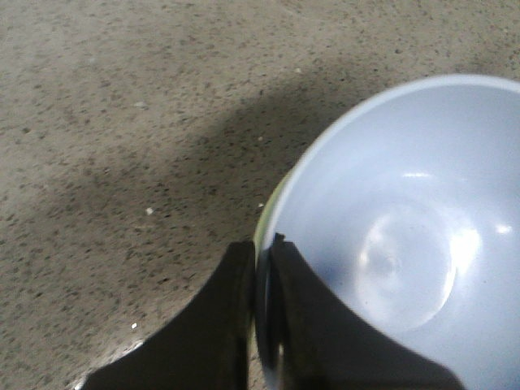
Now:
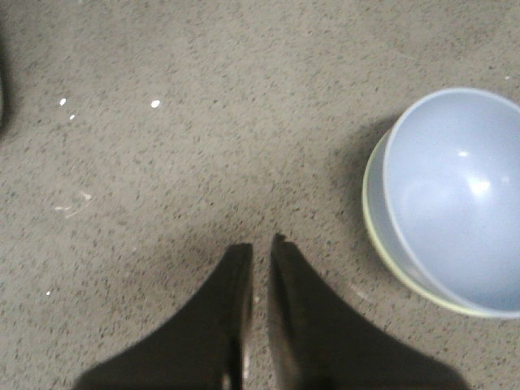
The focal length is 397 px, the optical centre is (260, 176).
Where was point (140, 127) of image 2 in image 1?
out of view
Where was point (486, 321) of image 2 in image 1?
hidden
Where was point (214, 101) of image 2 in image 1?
[22, 132]
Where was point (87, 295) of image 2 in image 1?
out of view
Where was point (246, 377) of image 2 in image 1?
out of view
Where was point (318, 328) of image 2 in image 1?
on the gripper
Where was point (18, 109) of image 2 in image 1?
out of view
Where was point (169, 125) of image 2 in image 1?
out of view
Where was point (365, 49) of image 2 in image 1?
[239, 34]
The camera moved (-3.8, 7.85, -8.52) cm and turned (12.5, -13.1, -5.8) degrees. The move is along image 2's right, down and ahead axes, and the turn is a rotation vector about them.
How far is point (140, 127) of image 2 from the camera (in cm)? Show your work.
Same point in image 1: out of view, so can't triangulate
Depth by eye ~ 32.0 cm
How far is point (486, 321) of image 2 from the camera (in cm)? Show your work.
Same point in image 1: hidden, so can't triangulate
Depth by eye ~ 27.4 cm
